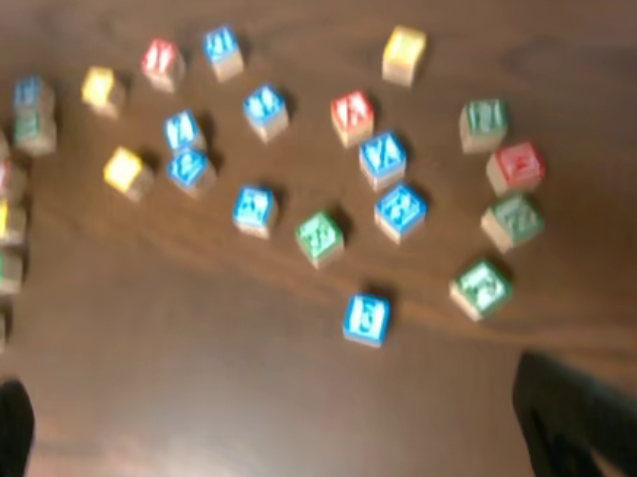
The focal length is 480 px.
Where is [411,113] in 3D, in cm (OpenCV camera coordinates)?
(8.4, -11.6, 45.0)

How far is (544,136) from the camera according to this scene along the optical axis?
432 mm

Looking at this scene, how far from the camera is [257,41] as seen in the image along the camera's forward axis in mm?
491

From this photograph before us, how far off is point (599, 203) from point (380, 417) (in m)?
0.25

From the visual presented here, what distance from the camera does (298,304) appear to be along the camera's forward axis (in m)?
0.41

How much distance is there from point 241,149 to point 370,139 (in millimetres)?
123

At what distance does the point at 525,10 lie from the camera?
1.536 ft

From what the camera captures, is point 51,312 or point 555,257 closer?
point 555,257

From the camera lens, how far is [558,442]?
8.9 centimetres

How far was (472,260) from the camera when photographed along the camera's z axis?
0.41 meters

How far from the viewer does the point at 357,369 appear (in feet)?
1.29

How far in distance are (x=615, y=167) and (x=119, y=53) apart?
49.9 cm

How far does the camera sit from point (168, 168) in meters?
0.43

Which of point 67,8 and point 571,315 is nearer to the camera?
point 571,315

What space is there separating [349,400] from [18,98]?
45.5 cm

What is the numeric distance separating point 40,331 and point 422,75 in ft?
1.45

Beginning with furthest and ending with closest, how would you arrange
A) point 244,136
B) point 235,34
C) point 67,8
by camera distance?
point 67,8
point 235,34
point 244,136

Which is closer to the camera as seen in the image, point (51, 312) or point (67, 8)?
point (51, 312)

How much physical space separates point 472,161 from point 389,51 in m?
0.12

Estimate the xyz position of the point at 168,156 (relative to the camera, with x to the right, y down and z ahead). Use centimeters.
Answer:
(-15.2, -8.3, 46.4)

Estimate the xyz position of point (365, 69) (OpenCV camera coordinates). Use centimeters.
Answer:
(4.5, -16.5, 46.8)

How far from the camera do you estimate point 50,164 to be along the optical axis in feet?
1.57

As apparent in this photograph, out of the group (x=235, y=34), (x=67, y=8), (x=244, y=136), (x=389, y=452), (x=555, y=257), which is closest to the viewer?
(x=389, y=452)
